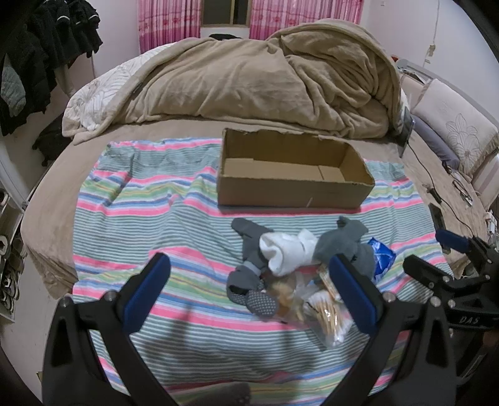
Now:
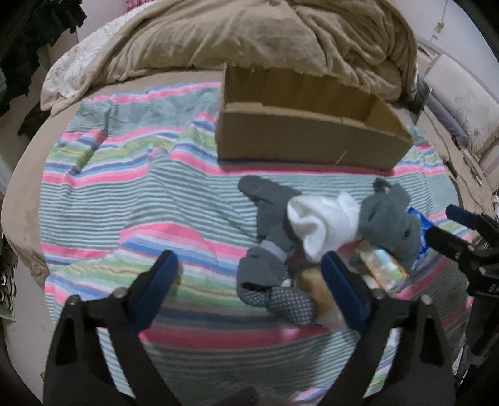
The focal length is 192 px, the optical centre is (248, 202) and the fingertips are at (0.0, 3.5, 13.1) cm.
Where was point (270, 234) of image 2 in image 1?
[249, 257]
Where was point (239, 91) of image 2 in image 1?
[235, 149]
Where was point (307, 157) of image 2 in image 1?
[283, 204]
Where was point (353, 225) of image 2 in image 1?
[308, 252]
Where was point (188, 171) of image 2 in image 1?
[197, 213]
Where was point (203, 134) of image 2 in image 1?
[208, 185]
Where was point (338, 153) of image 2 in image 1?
[307, 199]
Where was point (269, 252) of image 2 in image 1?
[249, 268]
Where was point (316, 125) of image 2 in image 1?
[285, 183]
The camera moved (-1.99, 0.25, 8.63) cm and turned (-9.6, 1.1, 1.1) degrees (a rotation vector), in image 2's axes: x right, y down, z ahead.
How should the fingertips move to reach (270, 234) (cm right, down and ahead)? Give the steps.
Same point in image 1: (249, 257)
Lens distortion: small
Without the rotation = (249, 257) rotated by (9.6, -1.1, -1.1) degrees = (246, 223)
Shift in x = 246 - 270 = -24 px
Pixels from centre = 246 - 248 = -2 px
Depth = (focal length · move right - pixels from centre · move ahead) / shift = (192 · (-1.99) - (-2) · 8.63) / (-24) = (-382.08 - (-17.26)) / (-24) = -364.82 / (-24) = 15.2 cm
Right of the camera = (x - centre x) · depth / focal length = (270 - 248) · 15.2 / 192 = 1.7 cm
Down from the camera = (y - centre y) · depth / focal length = (234 - 202) · 15.2 / 192 = 2.5 cm
Offset = (right, down, depth) - fingertips = (1.7, 2.5, 15.2) - (0.0, 3.5, 13.1) = (1.7, -1.0, 2.1) cm
Would the fingertips close on that exact spot? no
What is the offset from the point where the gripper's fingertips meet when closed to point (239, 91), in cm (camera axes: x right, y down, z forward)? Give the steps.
Same point in image 1: (235, 149)
Lens distortion: too large to triangulate
Depth by eye ≈ 23.9 cm
Right of the camera ≈ -1.2 cm
Down from the camera ≈ -15.6 cm
Offset = (right, down, depth) - fingertips = (-1.2, -15.6, 23.9) - (0.0, 3.5, 13.1) = (-1.2, -19.1, 10.8) cm
Would the fingertips close on that exact spot? no
